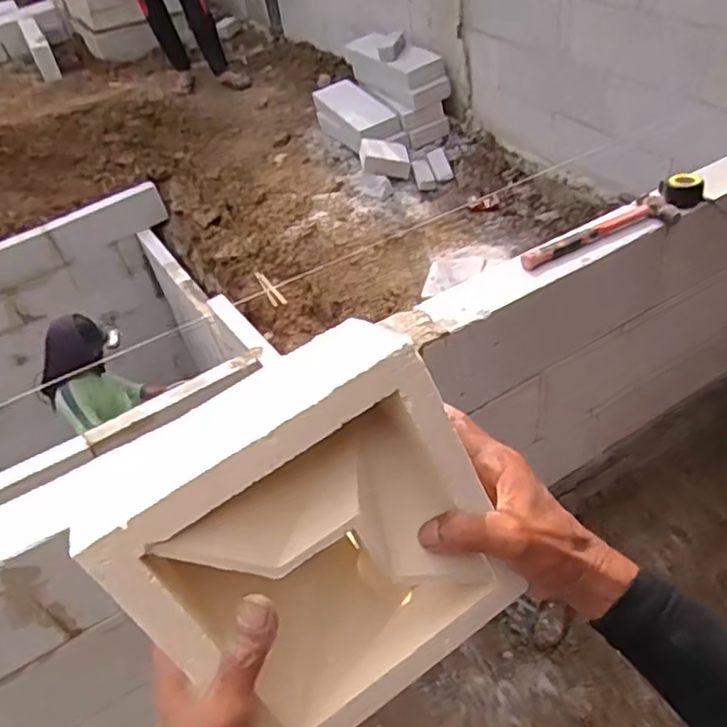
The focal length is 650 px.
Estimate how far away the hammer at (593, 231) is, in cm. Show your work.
Edges: (520, 257), (670, 205)
Physical span across the view ≈ 28.5 cm
Span in the image = √((670 − 520)² + (257 − 205)²) = 159 px
Depth = focal length × physical span / span in the image = 650 × 28.5 / 159 = 116.5 cm
